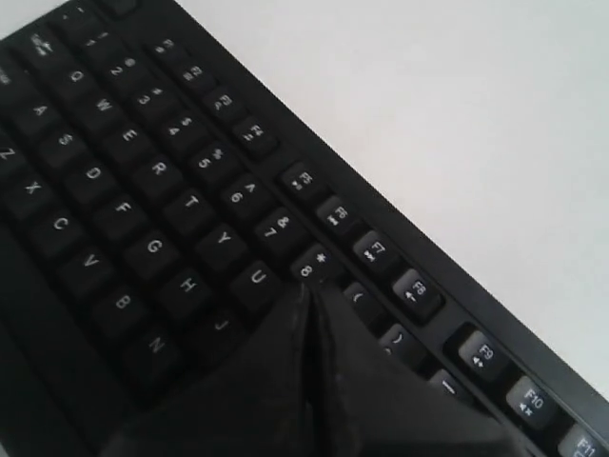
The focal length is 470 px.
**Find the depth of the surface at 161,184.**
17.0 cm.

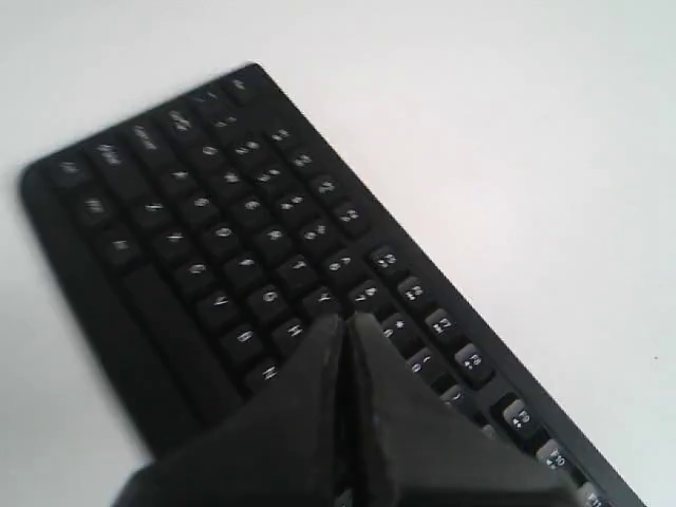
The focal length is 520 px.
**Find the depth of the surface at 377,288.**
23.2 cm.

